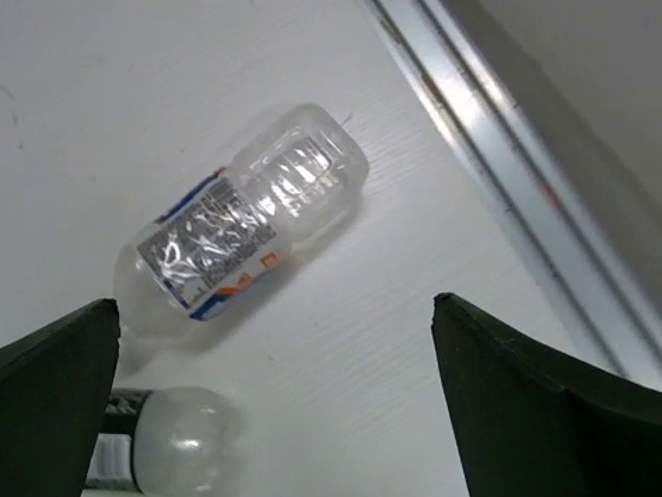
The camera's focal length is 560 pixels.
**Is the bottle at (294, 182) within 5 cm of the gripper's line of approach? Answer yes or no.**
No.

